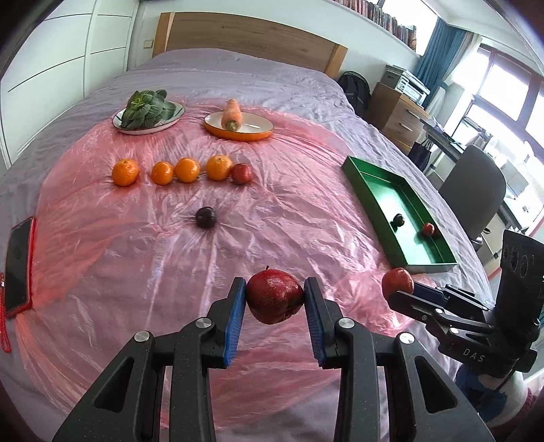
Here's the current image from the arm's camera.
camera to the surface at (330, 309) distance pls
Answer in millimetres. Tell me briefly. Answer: Looks like 89 mm.
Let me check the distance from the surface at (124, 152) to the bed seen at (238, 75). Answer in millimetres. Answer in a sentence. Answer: It comes to 900 mm.
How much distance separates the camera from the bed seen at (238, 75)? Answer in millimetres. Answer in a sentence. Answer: The camera is 874 mm from the bed seen at (238, 75).
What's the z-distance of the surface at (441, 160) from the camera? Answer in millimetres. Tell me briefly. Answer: Roughly 1466 mm from the viewpoint.
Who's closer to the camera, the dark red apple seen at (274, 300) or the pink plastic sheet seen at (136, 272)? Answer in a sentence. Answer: The dark red apple is in front.
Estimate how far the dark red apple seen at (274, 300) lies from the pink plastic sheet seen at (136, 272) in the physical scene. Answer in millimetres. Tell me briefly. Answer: Looks like 162 mm.
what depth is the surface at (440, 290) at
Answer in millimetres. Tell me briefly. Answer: Looks like 155 mm.
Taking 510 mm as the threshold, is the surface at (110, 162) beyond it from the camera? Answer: nope
